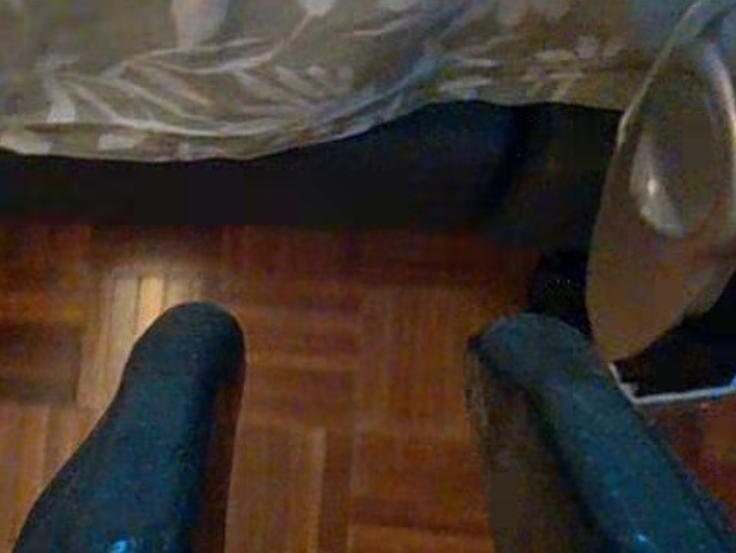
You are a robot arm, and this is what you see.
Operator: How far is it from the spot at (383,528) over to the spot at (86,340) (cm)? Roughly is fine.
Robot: Best guess: 37 cm.
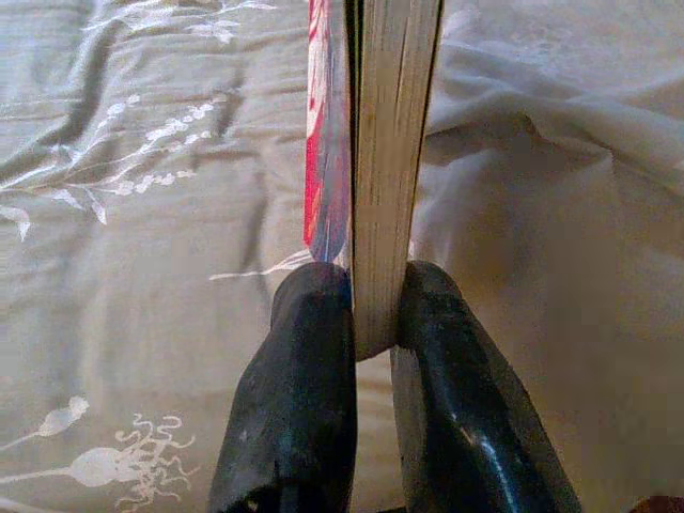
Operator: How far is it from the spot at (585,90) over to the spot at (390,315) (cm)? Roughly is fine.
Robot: Best guess: 20 cm.
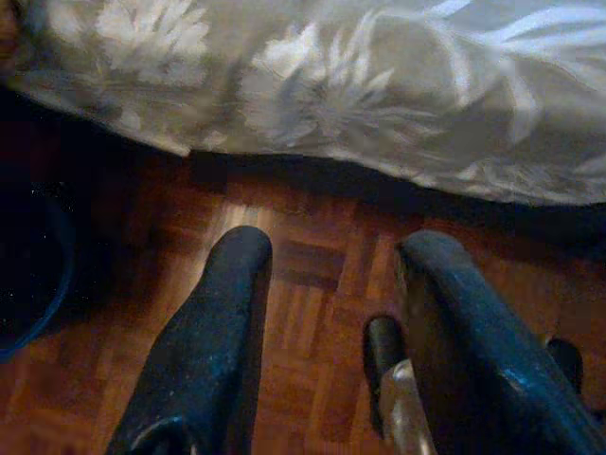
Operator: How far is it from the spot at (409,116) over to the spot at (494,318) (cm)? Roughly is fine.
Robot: Best guess: 24 cm.
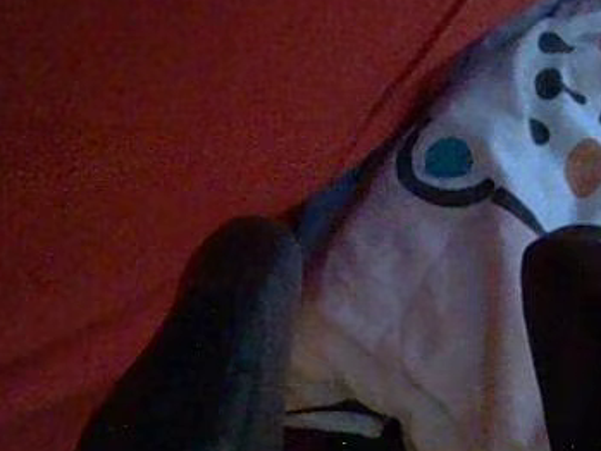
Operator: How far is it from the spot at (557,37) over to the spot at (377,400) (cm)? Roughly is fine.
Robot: Best guess: 19 cm.
